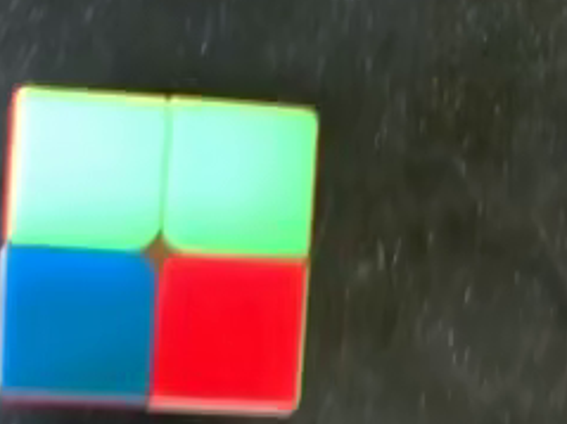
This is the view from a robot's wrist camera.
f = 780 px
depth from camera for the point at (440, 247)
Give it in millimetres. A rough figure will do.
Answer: 193
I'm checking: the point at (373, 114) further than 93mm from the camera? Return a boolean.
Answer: True
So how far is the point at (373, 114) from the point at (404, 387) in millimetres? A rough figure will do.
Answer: 64
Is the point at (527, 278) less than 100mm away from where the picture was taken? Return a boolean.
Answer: False
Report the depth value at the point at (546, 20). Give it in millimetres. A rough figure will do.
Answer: 202
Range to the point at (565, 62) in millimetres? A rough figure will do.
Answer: 203
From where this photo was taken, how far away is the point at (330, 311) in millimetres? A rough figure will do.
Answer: 185
